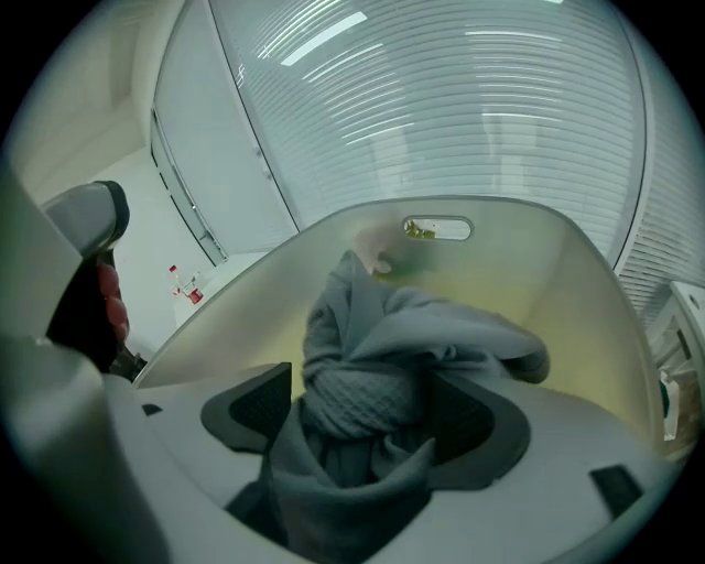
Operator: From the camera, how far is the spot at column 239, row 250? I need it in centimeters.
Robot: Estimated at 109.6 cm.
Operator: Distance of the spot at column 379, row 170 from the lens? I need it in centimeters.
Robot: Estimated at 38.9 cm.
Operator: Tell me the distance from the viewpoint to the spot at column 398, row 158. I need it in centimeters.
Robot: Maybe 34.7 cm.
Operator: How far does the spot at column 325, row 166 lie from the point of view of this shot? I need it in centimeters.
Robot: It's 44.2 cm away.
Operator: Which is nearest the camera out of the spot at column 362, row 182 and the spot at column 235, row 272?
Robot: The spot at column 362, row 182 is the nearer one.
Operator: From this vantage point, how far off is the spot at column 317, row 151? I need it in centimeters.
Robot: I'd say 41.5 cm.
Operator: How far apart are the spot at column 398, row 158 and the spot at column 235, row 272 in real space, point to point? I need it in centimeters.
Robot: They're about 94.4 cm apart.
